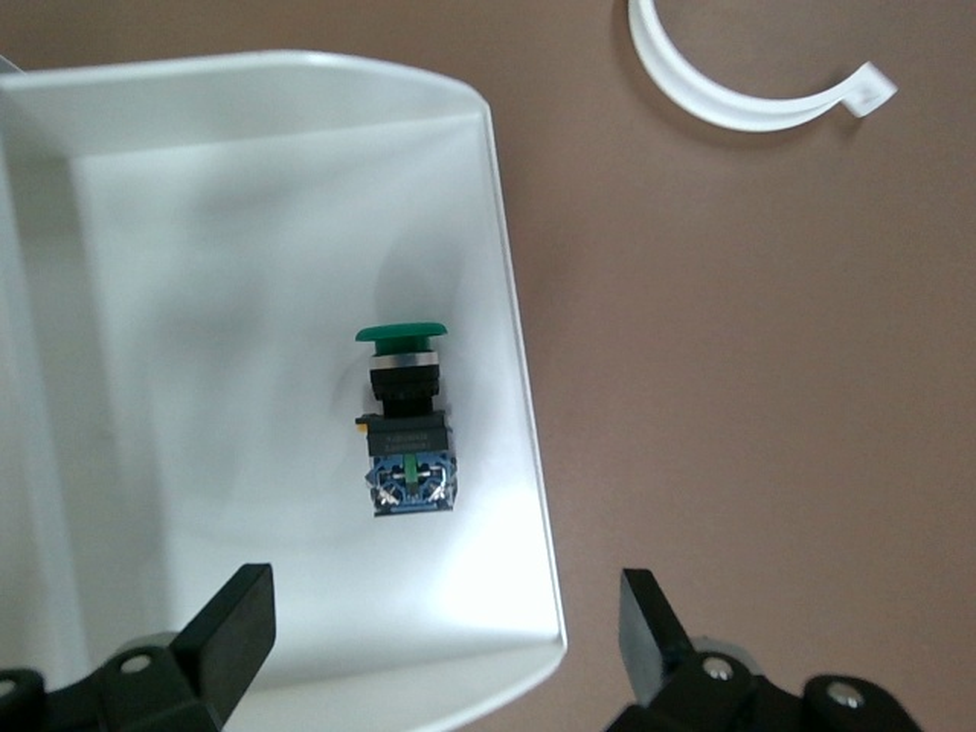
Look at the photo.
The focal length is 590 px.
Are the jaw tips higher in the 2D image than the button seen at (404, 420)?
no
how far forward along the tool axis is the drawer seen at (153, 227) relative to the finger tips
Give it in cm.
12.3
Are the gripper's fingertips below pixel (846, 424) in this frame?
yes
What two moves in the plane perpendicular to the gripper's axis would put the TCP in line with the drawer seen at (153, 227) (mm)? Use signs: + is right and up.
-145, 112
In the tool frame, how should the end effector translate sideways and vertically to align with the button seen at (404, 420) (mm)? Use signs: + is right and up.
-24, 29
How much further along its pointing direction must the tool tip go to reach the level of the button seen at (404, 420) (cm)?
8.5
